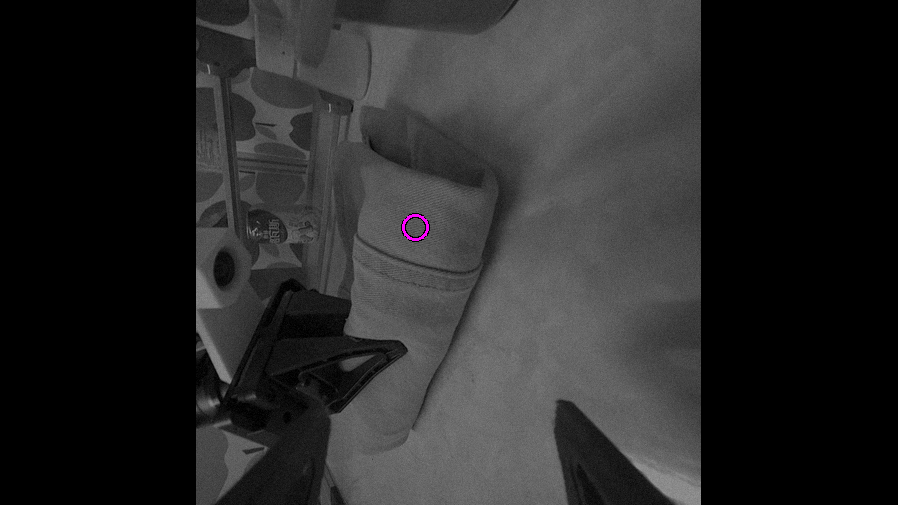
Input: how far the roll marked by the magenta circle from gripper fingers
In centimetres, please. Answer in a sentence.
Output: The gap from the gripper tips to the roll marked by the magenta circle is around 8.2 cm.
